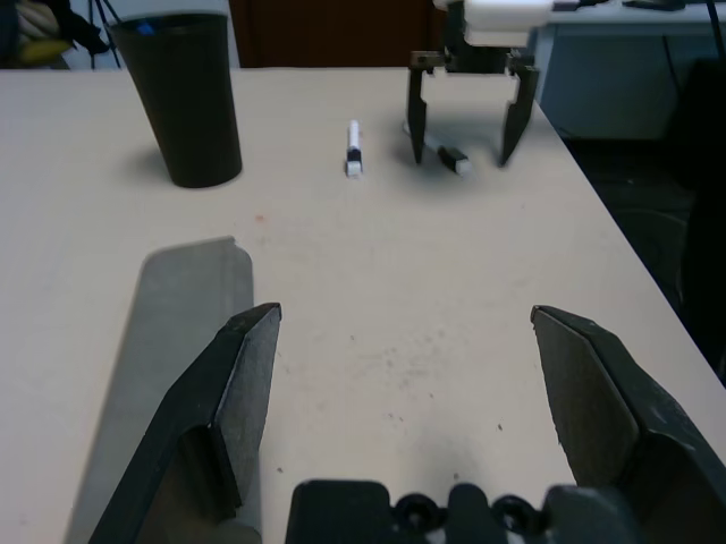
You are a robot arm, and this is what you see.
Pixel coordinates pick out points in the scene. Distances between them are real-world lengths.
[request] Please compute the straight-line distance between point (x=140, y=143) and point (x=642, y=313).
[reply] 44.6 cm
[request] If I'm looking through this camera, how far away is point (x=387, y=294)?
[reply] 24.9 cm
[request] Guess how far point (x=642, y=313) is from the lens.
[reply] 22.9 cm
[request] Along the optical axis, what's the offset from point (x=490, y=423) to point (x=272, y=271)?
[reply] 8.6 cm
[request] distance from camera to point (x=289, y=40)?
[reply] 190.9 cm
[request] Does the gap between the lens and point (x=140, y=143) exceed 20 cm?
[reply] yep
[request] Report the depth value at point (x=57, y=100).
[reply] 56.0 cm
